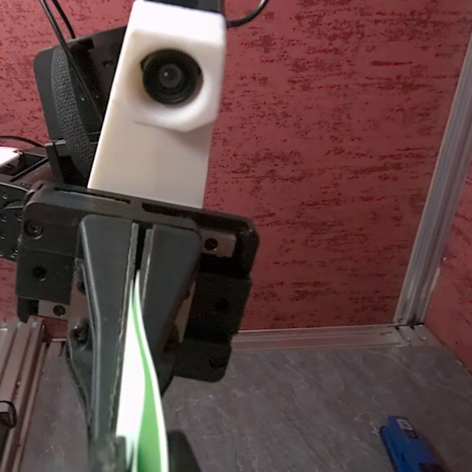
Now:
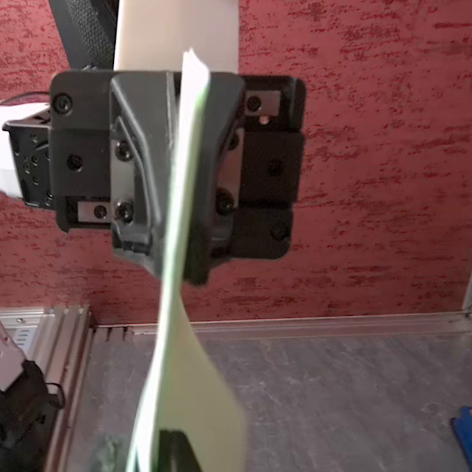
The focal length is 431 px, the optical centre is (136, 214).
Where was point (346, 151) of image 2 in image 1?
[292, 175]
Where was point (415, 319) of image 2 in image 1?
[352, 331]
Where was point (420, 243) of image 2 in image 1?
[357, 261]
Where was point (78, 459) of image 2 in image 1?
out of view
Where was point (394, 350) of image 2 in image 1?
[333, 362]
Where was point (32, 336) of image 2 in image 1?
out of view
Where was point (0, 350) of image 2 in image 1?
out of view
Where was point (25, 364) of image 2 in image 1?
out of view
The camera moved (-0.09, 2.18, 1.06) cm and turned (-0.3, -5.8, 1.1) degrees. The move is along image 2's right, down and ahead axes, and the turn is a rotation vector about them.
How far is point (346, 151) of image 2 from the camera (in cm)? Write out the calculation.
Match in image 1: (292, 175)
Lens distortion: small, but non-square pixels can throw off triangulation
Depth by eye: about 69.5 cm
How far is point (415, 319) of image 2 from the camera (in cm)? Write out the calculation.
Match in image 1: (352, 331)
Lens distortion: small, but non-square pixels can throw off triangulation
Depth by eye: about 76.8 cm
